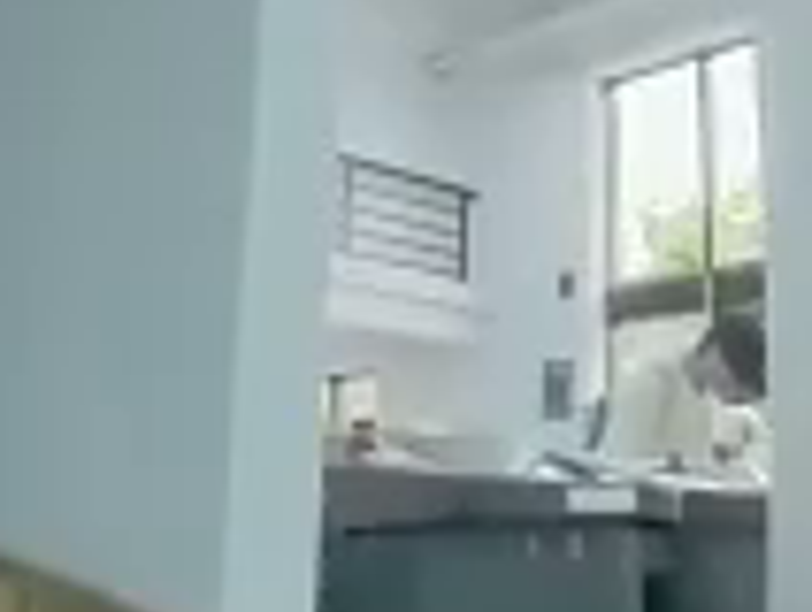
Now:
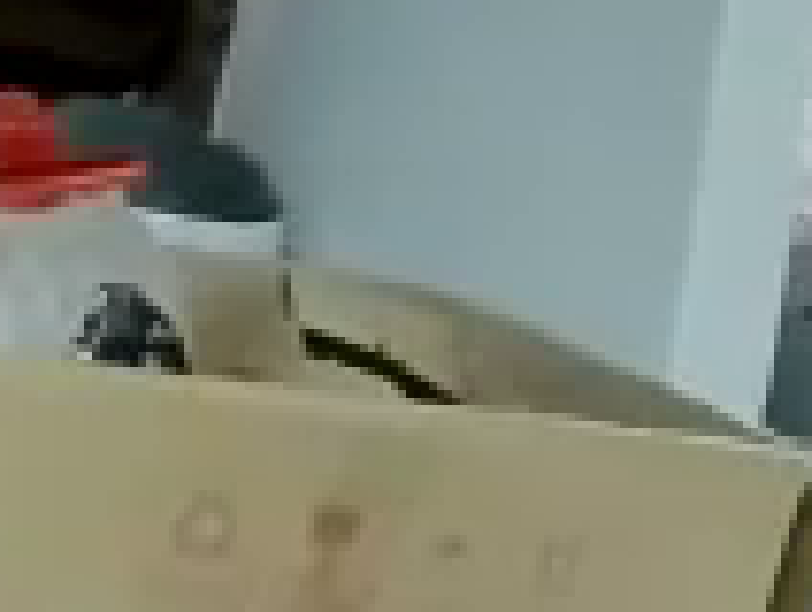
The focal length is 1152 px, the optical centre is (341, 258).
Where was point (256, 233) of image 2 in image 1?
out of view
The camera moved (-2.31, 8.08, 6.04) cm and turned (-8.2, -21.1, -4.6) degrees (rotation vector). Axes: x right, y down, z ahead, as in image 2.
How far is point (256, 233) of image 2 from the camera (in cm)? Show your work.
Same point in image 1: out of view, so can't triangulate
Estimated depth ≈ 150.2 cm
